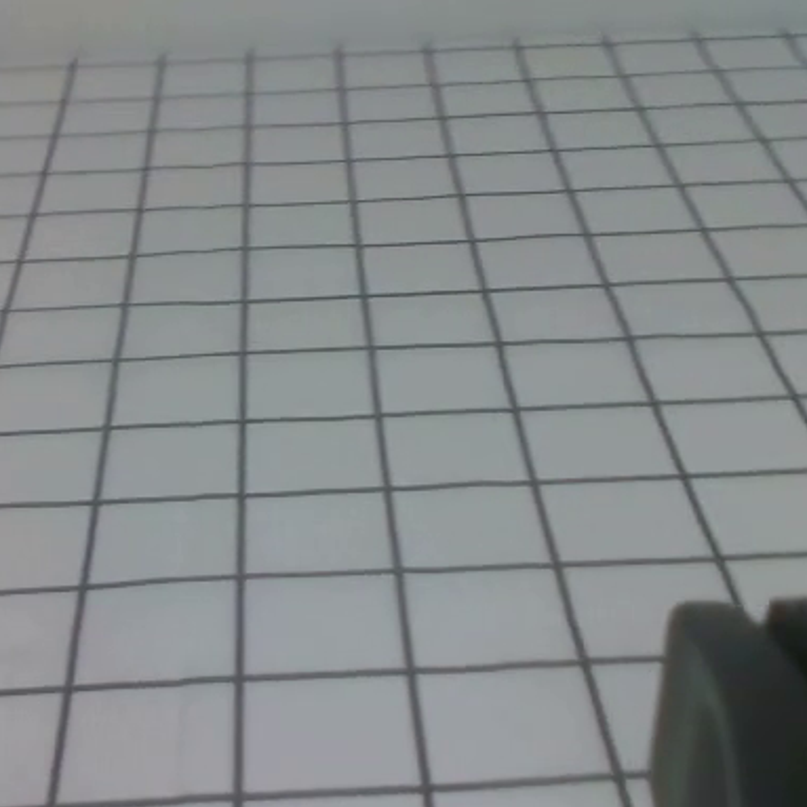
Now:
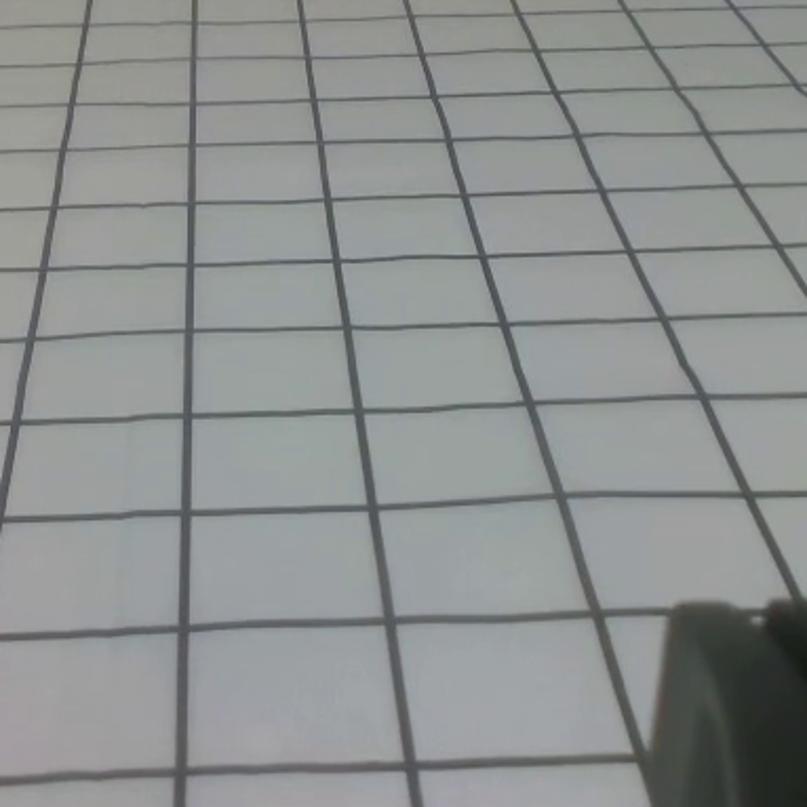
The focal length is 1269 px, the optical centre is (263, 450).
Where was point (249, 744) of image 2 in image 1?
out of view
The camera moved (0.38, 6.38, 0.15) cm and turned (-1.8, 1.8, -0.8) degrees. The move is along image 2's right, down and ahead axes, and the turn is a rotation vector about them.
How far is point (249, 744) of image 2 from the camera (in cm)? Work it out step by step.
Same point in image 1: out of view, so can't triangulate
Depth ≈ 27.7 cm
